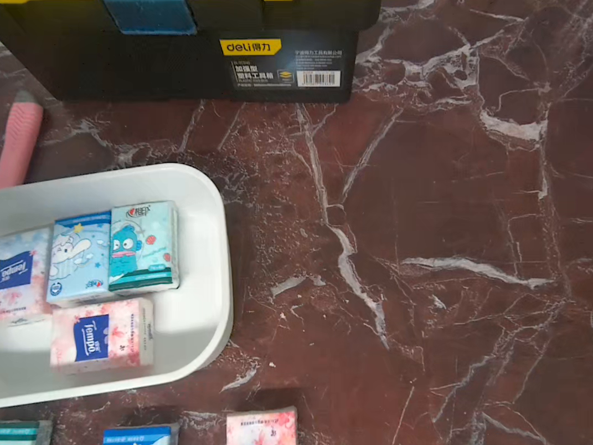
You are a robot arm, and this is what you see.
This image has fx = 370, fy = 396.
**How wide does the hand have to open to take the teal cartoon pack seen at <141, 224>? Report lengths in cm. Tell me briefly.**
That'd be about 5.7 cm.

**Give the depth of the teal cartoon pack seen at <141, 224> relative to the camera. Report lengths in cm. Tell me briefly.**
That's 33.2 cm.

